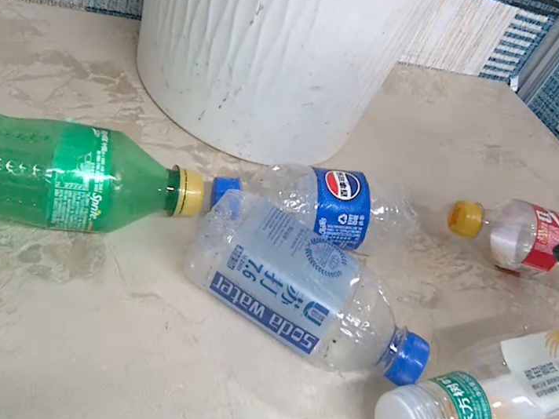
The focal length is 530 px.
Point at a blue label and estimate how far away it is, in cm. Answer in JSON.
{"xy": [287, 277], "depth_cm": 31.3}
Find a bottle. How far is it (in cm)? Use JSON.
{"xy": [67, 176], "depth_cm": 29.9}
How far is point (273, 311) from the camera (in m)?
0.324
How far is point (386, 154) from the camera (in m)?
0.559
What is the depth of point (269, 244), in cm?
32.2
